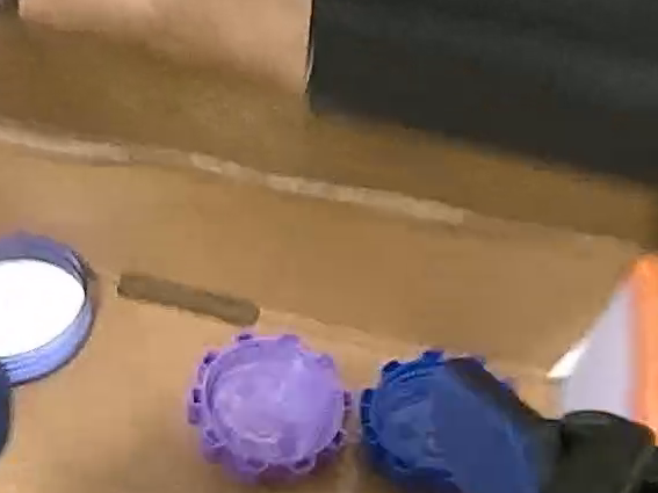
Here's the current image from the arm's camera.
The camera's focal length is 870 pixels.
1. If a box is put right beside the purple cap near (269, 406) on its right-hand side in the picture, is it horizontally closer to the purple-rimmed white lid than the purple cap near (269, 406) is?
no
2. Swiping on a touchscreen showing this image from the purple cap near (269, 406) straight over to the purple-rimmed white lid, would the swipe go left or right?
left
